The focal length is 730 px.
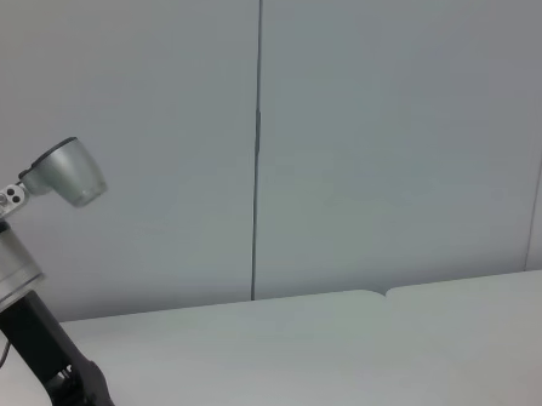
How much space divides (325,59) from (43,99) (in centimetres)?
28.9

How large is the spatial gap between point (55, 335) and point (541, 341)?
1.777ft

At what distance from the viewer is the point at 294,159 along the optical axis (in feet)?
2.647

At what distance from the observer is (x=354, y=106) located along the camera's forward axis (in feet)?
2.623

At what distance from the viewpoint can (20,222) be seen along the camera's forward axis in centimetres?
76.3

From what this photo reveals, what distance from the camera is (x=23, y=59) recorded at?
0.702 metres

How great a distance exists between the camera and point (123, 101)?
0.738 m

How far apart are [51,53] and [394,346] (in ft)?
1.477

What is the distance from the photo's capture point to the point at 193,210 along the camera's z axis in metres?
0.802

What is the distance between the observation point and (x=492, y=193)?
888mm

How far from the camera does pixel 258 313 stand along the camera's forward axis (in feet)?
2.694

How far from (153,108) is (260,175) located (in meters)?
0.139

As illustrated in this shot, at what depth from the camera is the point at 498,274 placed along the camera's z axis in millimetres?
936

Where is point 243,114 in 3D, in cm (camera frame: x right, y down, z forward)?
(-2.9, -9.3, 77.2)

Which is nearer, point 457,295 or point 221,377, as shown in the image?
point 221,377

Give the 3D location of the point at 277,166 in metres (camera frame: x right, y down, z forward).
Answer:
(0.007, -0.040, 0.806)

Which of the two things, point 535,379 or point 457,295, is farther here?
point 457,295

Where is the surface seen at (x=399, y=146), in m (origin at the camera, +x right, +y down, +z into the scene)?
(0.145, -0.065, 0.833)

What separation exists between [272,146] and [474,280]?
32.2 cm

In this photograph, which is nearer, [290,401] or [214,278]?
[290,401]

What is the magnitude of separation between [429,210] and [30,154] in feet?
1.493
